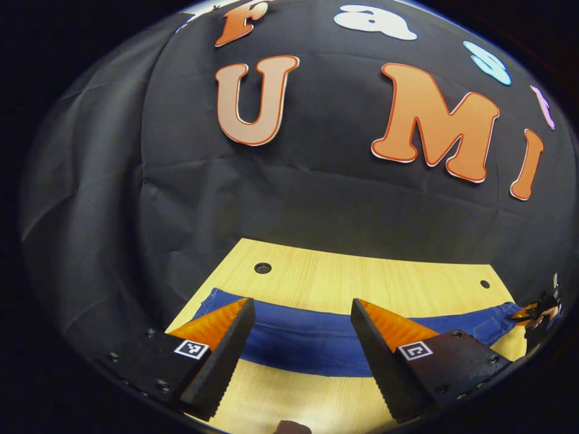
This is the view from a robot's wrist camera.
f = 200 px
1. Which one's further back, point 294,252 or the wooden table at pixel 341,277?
point 294,252
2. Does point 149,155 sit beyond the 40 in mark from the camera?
no
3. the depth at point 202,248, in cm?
Approximately 70.5 cm.
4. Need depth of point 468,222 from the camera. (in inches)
Approximately 14.7 in.
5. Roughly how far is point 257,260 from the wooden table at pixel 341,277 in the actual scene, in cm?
Roughly 27.9 cm in a straight line.
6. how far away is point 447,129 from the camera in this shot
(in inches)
Roughly 11.3 in from the viewpoint.
